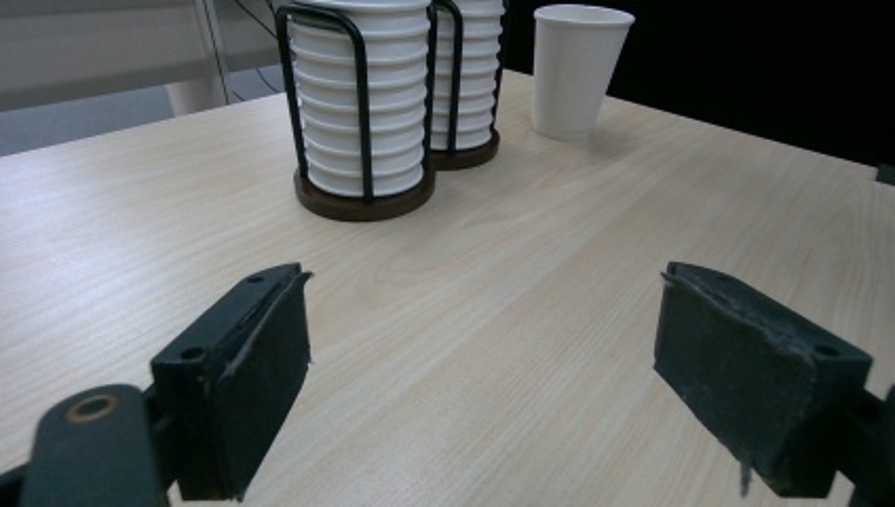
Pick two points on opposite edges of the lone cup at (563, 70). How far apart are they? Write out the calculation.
Actual span ≈ 6.6 cm
Opposite edges: (535, 70), (613, 72)
Apparent span = √((613 - 535)² + (72 - 70)²) = 78 px
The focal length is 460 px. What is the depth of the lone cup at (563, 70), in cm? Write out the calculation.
Distance from the camera = focal length · actual span / apparent span = 460 · 6.6 / 78 = 38.9 cm
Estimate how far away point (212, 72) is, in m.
1.093
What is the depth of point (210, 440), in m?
0.065
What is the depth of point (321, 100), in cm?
26.1
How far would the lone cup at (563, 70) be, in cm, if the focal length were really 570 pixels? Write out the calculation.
Distance from the camera = focal length · actual span / apparent span = 570 · 6.6 / 78 = 48.2 cm
